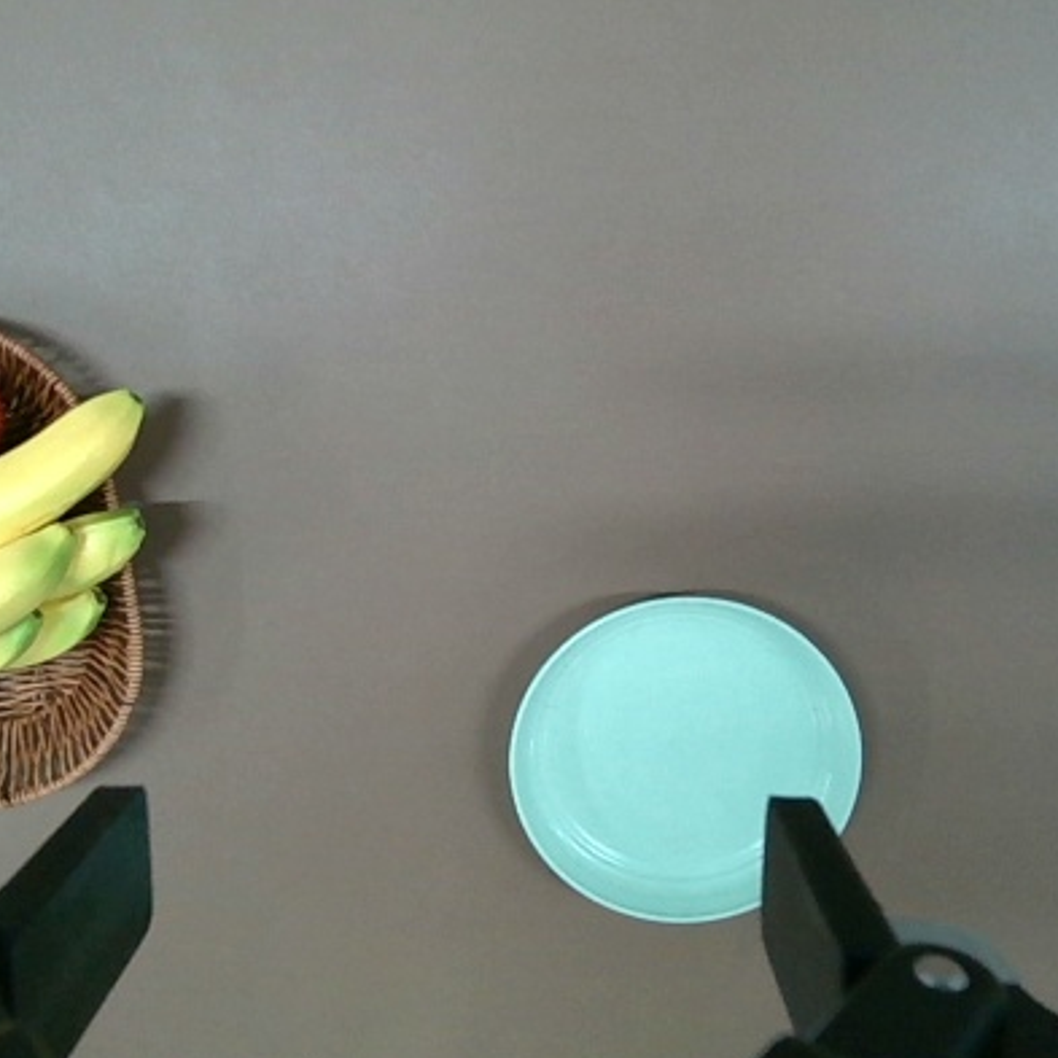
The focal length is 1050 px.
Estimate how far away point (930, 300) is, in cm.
56.7
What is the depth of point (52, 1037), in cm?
12.3
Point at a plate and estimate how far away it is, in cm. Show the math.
Pixel: (682, 712)
Edges: (557, 871), (805, 639)
Apparent size = sqrt((805 - 557)^2 + (871 - 639)^2) = 340 px
Real size: about 19.8 cm
Depth = focal length * real size / apparent size = 1050 * 19.8 / 340 = 61.1 cm
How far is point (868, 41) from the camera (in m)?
0.544
